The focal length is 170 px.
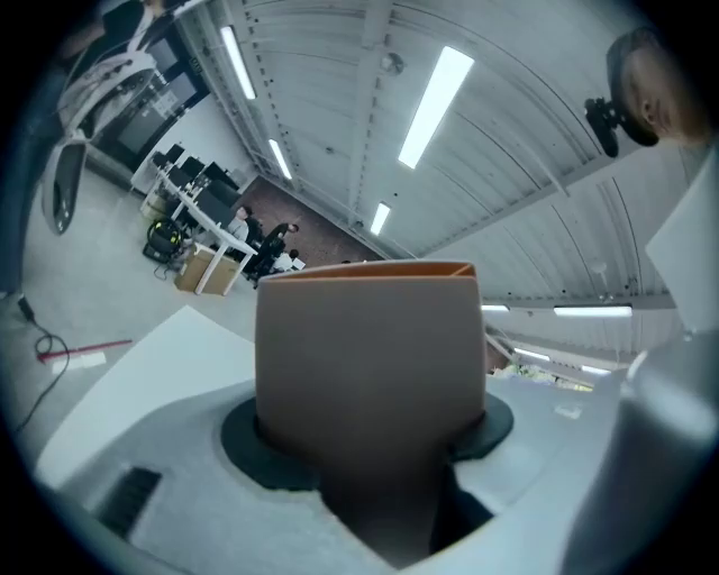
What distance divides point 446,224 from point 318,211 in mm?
3547

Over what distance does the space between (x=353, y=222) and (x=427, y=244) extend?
207.4 centimetres

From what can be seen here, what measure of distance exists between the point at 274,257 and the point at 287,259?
0.34m

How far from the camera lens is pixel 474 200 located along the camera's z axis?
1.83 meters

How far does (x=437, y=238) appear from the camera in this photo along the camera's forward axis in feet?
10.10

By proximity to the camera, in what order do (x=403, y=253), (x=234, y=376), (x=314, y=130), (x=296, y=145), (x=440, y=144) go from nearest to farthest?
(x=234, y=376), (x=440, y=144), (x=314, y=130), (x=296, y=145), (x=403, y=253)

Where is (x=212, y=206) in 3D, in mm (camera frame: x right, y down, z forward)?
(-1756, -926, 1493)

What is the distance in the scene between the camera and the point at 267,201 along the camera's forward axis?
439.4cm

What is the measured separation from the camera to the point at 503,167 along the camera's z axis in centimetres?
121.8

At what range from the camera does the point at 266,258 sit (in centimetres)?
342.4

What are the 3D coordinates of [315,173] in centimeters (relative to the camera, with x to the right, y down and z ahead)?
(-113.1, -264.1, 351.0)

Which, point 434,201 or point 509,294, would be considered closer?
point 434,201

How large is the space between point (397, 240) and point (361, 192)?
150.5 centimetres

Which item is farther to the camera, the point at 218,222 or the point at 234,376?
the point at 218,222

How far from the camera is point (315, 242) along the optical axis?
14.984 ft

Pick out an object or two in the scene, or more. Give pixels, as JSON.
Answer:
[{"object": "box", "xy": [372, 371]}]

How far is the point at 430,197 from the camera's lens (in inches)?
89.92

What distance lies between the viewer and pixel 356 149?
6.704ft
